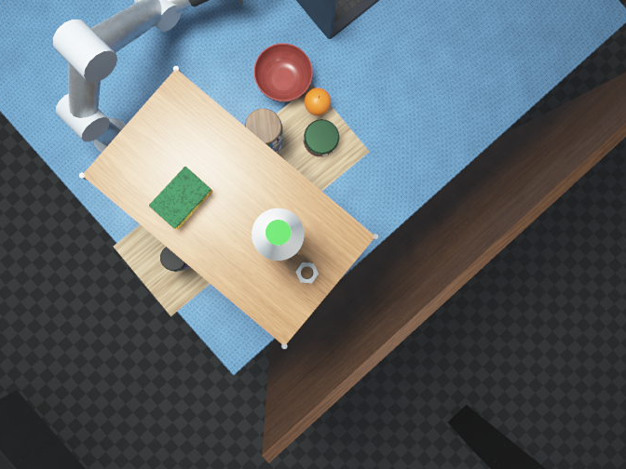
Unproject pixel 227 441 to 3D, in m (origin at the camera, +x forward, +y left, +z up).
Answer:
(1.851, 0.373, -0.904)

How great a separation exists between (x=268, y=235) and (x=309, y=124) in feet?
1.939

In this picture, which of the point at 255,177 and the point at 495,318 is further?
the point at 495,318

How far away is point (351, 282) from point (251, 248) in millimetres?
993

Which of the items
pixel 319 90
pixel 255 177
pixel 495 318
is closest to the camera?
pixel 255 177

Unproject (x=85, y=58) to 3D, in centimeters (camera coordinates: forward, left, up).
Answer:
(66.9, 36.7, 28.4)

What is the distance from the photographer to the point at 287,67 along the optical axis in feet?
3.448

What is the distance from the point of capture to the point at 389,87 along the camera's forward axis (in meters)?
1.076

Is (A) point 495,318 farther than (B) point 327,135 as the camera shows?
Yes

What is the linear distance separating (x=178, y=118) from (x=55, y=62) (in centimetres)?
56.0

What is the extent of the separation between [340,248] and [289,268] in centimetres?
9.0

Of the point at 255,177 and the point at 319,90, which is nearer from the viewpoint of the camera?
the point at 255,177

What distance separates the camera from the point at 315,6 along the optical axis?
98.4 centimetres

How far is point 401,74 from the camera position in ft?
3.543

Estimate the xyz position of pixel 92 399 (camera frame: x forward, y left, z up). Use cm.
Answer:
(180.8, 95.8, -71.8)

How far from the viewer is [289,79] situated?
1.051 metres

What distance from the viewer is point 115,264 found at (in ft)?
6.032

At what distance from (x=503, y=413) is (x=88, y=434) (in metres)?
1.826

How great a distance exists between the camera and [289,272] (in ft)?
2.303

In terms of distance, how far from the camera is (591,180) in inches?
80.13

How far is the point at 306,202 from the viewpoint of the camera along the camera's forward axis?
2.326ft

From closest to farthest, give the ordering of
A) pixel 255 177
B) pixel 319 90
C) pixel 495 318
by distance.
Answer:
1. pixel 255 177
2. pixel 319 90
3. pixel 495 318

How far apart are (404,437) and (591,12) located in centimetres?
168.7
